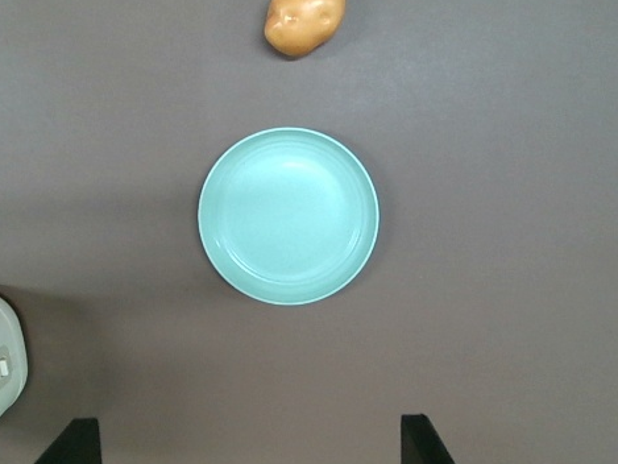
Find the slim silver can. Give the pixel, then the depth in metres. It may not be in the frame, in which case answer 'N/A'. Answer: N/A
Distance from the surface at (x=133, y=231) to the surface at (x=505, y=62)? Reply in plain English. Answer: 0.457 m or so.
Find the real distance, not the image one, between the surface at (x=473, y=455) and the surface at (x=370, y=378). Reply in plain English. Answer: That's roughly 0.172 m.
Give a pixel on the green plate, and its distance along the optical axis in metres. It may not be in the frame, in which case answer 'N/A'. Answer: (x=289, y=215), 0.576 m
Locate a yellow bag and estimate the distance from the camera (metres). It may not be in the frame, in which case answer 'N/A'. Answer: N/A
